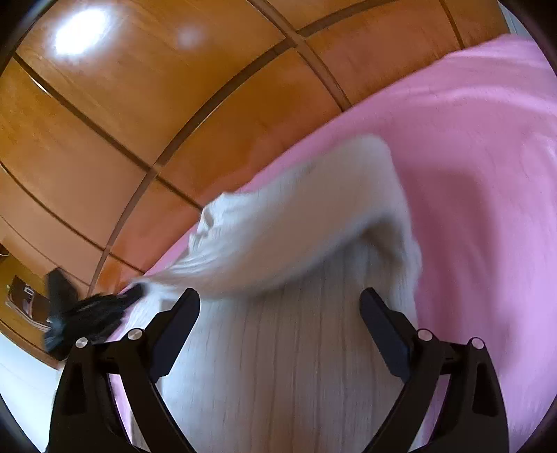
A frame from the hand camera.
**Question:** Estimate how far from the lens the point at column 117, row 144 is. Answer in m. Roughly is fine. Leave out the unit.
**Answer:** 0.32

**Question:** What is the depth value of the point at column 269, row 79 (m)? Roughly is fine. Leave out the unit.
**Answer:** 0.31

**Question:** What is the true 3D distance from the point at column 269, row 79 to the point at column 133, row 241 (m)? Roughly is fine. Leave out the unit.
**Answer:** 0.51

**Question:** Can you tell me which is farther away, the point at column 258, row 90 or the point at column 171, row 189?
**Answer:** point at column 171, row 189

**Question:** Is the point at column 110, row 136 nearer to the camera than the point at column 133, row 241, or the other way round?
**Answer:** point at column 110, row 136

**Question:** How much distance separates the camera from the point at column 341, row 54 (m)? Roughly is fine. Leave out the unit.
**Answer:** 0.27

